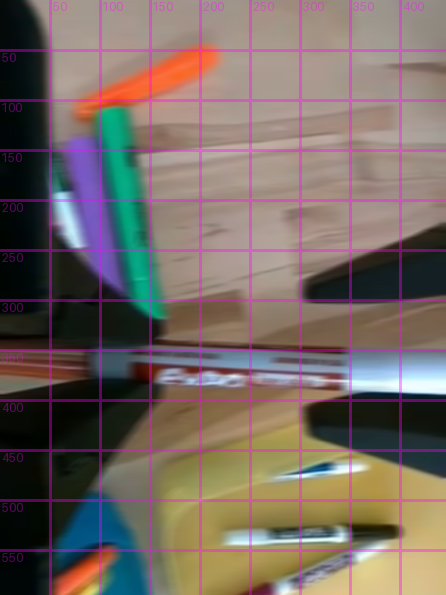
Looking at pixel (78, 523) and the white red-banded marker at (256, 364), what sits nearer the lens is the white red-banded marker at (256, 364).
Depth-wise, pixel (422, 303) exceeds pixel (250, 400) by 43 mm.
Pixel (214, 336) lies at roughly 269 mm from the camera.
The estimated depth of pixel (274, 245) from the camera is 281 mm.
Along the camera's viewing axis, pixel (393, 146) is 310 mm out.
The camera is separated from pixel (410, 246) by 91 mm.
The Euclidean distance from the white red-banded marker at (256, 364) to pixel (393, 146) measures 269 mm.
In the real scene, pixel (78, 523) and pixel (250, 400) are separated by 124 mm, point to point.
